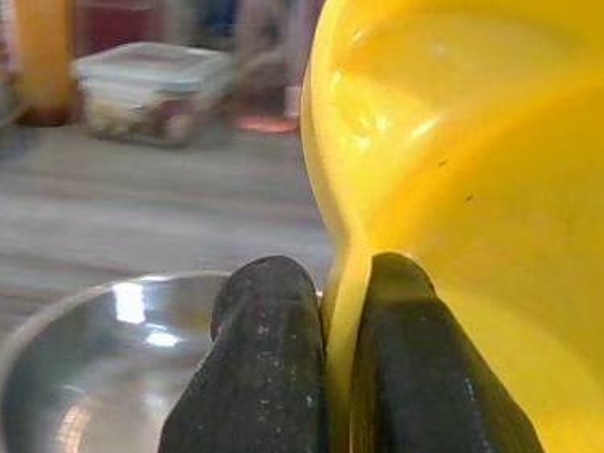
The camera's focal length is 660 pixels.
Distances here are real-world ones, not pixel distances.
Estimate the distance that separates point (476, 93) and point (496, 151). Estimated: 12 millimetres.
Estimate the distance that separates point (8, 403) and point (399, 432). Estimated: 176 millimetres.
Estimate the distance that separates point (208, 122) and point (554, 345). Estimated: 473 millimetres.
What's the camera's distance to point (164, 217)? Around 401 millimetres.
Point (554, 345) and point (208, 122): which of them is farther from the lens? That's point (208, 122).
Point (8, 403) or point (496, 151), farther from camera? Point (8, 403), by depth.
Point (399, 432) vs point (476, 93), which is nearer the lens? Point (399, 432) sits closer.
